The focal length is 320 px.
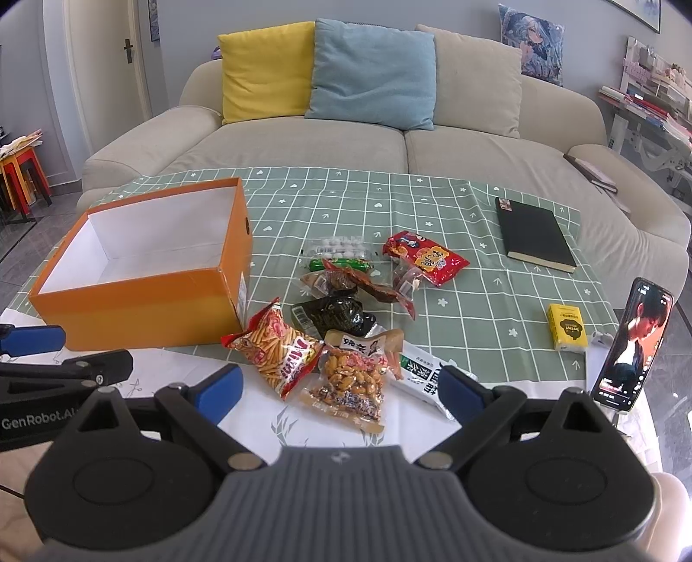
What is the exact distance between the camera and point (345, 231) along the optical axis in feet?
1.784

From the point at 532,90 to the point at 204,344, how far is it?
1.423 metres

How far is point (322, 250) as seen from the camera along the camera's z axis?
1.569 feet

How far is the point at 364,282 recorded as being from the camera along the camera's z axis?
1.282 feet

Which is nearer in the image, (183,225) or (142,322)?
(142,322)

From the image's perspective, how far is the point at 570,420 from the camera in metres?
0.070

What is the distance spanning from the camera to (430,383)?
1.075 ft

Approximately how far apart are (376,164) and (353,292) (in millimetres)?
492

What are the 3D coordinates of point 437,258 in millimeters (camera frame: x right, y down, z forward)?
(137, -48, 454)

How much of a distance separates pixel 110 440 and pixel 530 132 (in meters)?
1.434

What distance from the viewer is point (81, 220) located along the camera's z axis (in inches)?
15.71

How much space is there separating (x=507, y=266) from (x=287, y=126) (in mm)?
829

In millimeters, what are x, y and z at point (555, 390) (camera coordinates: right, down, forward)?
(262, 120, 320)

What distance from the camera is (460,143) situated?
0.862 metres

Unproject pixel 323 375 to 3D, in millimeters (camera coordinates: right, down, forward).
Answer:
(-19, 86, 328)

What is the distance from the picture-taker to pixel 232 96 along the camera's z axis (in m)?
1.034

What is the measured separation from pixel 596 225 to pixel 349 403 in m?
0.799

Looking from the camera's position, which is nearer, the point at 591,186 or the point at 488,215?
the point at 488,215

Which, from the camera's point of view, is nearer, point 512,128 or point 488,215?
point 488,215

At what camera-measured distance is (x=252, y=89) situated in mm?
1015

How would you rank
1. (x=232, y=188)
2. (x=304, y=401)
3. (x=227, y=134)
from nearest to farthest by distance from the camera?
(x=304, y=401), (x=232, y=188), (x=227, y=134)

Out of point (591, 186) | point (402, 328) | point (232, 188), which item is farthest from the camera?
point (591, 186)

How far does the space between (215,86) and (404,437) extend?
1432 millimetres
